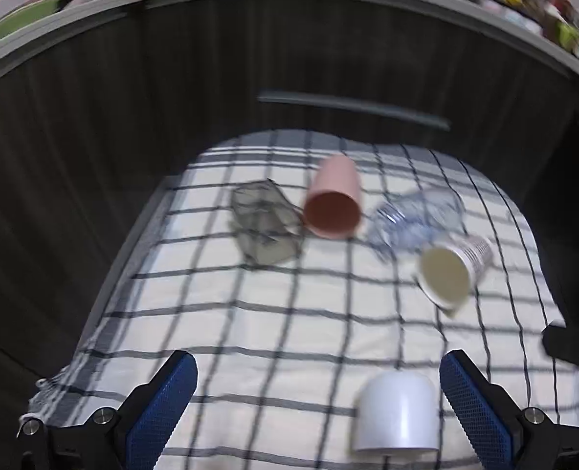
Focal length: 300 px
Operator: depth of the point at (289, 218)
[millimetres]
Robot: 315 millimetres
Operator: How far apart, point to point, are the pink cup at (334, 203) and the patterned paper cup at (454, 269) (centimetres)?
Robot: 16.1 centimetres
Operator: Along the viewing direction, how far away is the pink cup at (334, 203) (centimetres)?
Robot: 36.2 centimetres
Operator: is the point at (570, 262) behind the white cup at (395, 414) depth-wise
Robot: yep
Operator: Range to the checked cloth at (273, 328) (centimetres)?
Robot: 28.4 centimetres
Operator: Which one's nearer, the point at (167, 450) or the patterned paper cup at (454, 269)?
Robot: the point at (167, 450)
